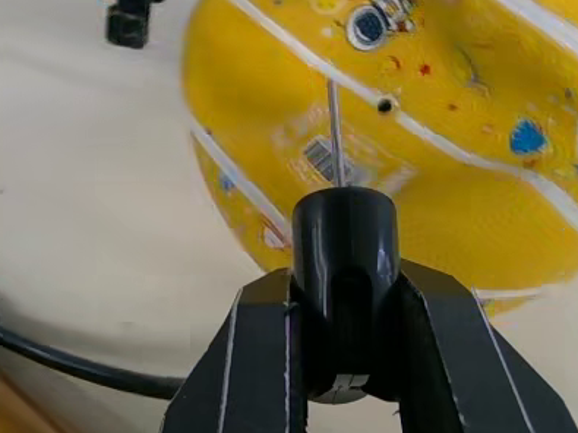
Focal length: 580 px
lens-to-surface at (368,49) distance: 22.1cm
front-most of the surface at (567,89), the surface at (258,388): The surface at (258,388)
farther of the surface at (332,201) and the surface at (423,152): The surface at (423,152)
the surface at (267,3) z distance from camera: 22.4cm
